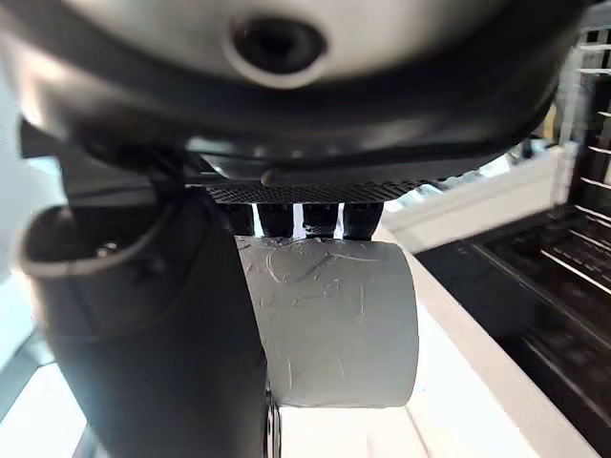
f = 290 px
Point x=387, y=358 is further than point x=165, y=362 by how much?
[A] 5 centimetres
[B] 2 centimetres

[A]

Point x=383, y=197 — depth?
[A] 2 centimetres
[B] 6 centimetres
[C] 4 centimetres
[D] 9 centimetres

[D]

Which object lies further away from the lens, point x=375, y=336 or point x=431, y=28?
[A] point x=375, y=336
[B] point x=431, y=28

[A]

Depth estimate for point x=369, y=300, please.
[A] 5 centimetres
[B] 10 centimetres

[B]

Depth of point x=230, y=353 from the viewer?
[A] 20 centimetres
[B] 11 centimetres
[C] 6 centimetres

[C]

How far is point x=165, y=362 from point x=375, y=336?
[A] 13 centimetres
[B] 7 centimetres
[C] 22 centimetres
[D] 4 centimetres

[B]

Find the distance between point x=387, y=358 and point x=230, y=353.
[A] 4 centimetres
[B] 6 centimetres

[B]

